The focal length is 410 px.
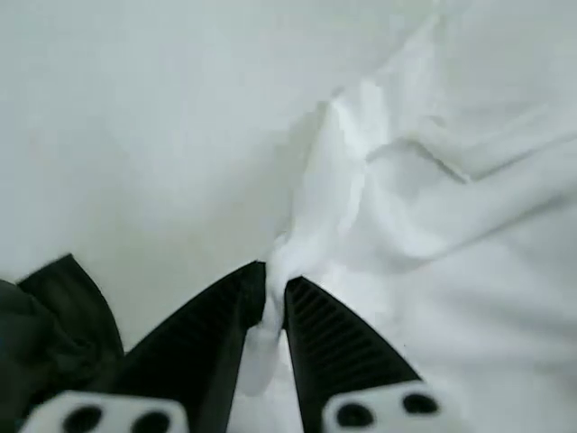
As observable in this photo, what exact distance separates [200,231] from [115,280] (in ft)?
0.226

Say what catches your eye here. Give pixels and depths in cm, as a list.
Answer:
- white shirt (433, 207): 17.4 cm
- dark cloth (45, 316): 25.9 cm

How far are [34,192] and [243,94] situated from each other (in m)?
0.161

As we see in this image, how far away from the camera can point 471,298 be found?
0.170 metres

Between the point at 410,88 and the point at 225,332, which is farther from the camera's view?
the point at 410,88

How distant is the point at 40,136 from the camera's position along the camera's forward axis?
0.282 metres

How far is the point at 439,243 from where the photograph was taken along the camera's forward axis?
0.172 meters

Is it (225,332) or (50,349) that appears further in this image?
(50,349)

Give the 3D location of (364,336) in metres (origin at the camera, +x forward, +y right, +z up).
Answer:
(0.095, 0.020, -0.029)

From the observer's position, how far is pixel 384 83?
7.15 inches

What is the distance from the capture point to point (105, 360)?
261mm

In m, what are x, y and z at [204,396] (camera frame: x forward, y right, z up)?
(0.079, -0.014, -0.035)

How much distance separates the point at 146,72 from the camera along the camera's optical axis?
0.863 feet

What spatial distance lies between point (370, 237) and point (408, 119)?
0.054 metres

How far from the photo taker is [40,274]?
272 mm

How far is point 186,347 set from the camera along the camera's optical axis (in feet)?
0.305

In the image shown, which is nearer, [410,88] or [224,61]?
[410,88]

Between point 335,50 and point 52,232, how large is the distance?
0.711ft
